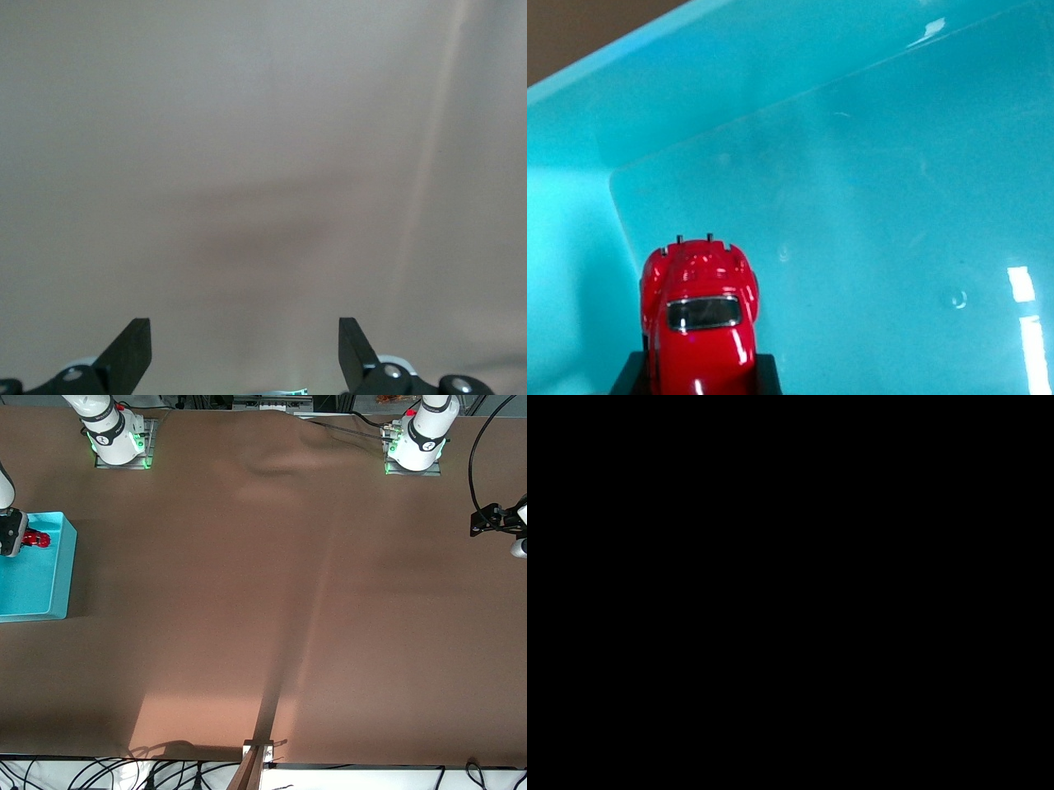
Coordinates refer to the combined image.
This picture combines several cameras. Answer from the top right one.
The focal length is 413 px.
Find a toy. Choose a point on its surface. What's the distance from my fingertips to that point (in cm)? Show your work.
Where the fingertips would meet: pixel (704, 377), depth ≈ 16.4 cm
Toy: pixel (700, 369), depth ≈ 14.1 cm
Forward = object depth - fingertip depth = 14.1 - 16.4 = -2.3 cm
Right of the fingertips ≈ 0.0 cm
Down from the fingertips ≈ -1.1 cm
Total distance = sqrt(forward^2 + right^2 + down^2) = sqrt((-2.3)^2 + 0.0^2 + (-1.1)^2) = 2.5 cm
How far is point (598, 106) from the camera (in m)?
0.14
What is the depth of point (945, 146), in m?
0.18
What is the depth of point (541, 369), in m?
0.16
